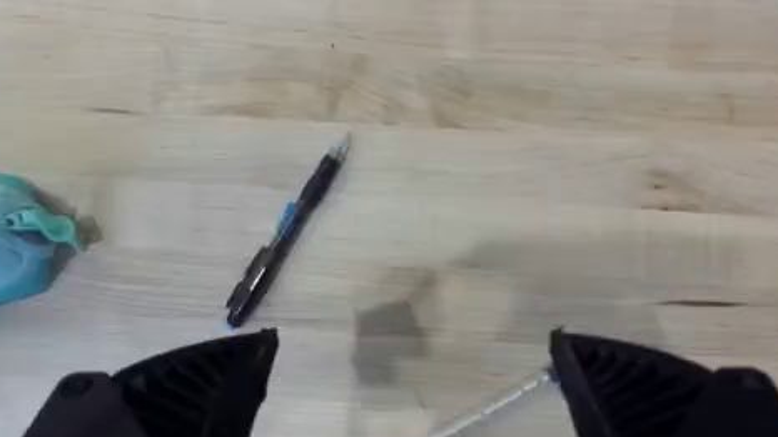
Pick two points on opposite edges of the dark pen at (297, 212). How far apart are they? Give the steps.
Actual size ≈ 14.0 cm
Endpoints: (229, 324), (341, 141)
Size in pixels = √((341 - 229)² + (324 - 141)²) = 215 px
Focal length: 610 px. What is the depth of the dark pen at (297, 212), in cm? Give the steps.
Depth = focal length × actual size / size in pixels = 610 × 14.0 / 215 = 39.7 cm
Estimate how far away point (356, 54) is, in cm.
40.2
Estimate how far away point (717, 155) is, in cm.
39.0
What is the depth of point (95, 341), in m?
0.409
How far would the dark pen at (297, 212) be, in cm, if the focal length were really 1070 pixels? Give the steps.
Depth = focal length × actual size / size in pixels = 1070 × 14.0 / 215 = 69.7 cm
